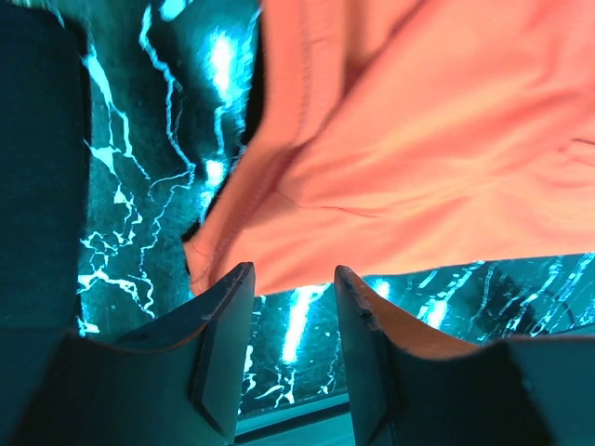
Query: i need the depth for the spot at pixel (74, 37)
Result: 12.6cm
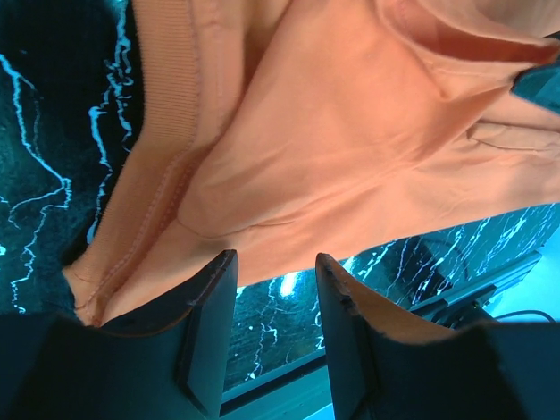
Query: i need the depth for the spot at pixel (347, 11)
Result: 13.7cm
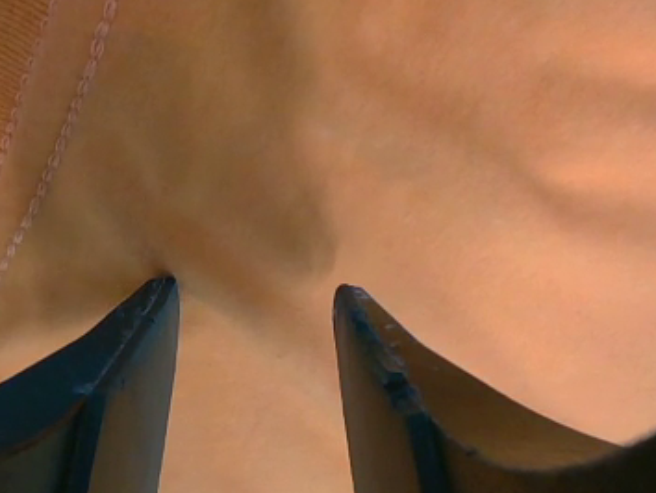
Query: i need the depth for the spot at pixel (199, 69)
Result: 12.7cm
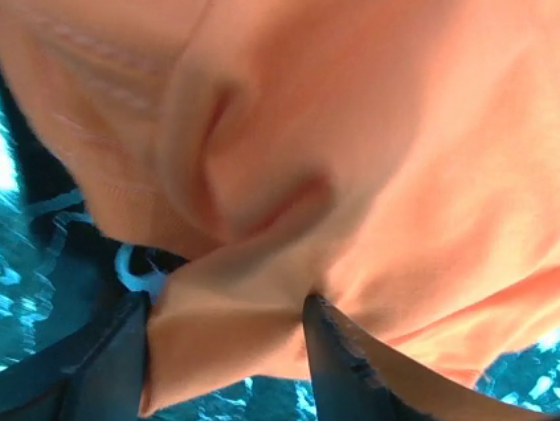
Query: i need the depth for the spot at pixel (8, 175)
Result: 11.7cm
